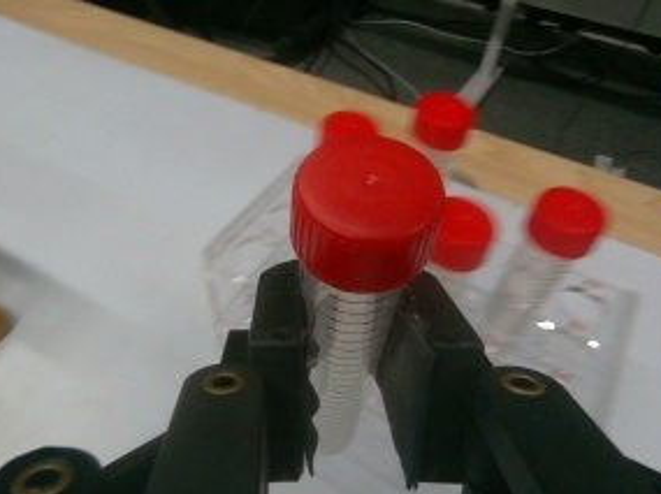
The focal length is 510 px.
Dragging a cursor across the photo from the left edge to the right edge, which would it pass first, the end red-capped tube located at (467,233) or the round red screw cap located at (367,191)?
The round red screw cap
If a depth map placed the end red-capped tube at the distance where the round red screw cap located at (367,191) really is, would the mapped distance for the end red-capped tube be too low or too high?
Too low
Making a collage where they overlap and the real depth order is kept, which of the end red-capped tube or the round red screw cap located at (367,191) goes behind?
The end red-capped tube
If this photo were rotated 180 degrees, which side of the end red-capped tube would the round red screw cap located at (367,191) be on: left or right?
Right
